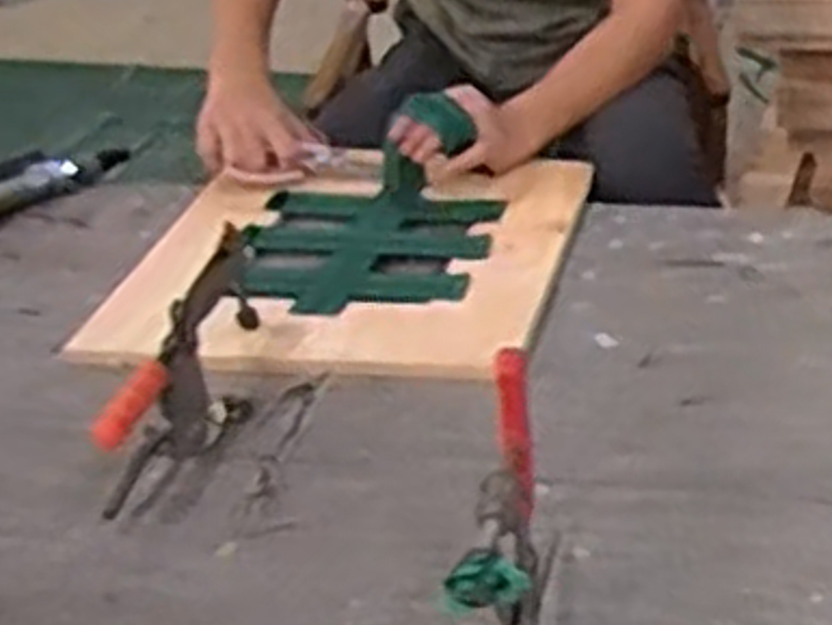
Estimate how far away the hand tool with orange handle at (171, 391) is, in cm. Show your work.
Edges: (248, 233), (107, 521)
Physical size ≈ 25.4 cm
Apparent size = √((248 − 107)² + (521 − 233)²) = 321 px
Focal length ≈ 1420 px
Depth = focal length × physical size / apparent size = 1420 × 25.4 / 321 = 112.4 cm
